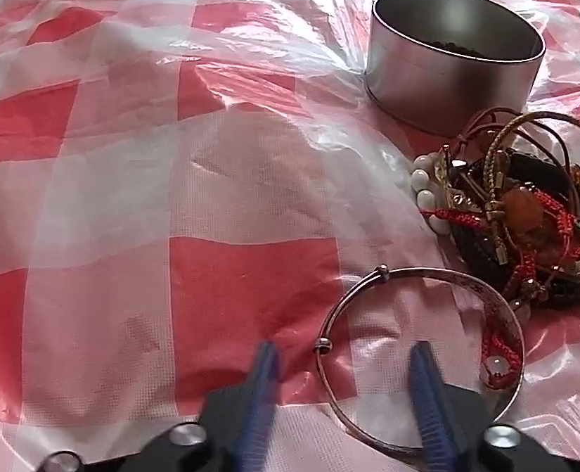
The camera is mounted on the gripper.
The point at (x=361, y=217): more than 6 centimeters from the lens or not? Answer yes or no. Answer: yes
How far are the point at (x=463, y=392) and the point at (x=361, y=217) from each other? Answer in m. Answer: Roughly 0.072 meters.
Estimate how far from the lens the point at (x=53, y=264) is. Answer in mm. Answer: Roughly 137 millimeters from the viewpoint.
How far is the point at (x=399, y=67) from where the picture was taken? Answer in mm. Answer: Estimated at 204 millimeters.
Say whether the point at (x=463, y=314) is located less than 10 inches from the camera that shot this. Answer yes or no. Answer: yes
